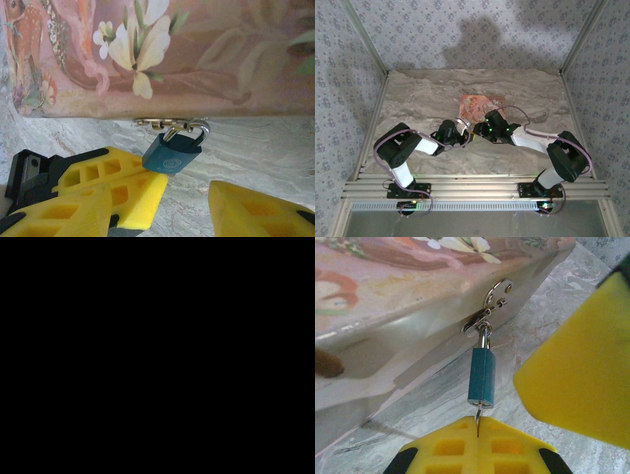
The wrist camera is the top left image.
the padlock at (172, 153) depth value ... 10 centimetres.
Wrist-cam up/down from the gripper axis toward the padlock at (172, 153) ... Up.
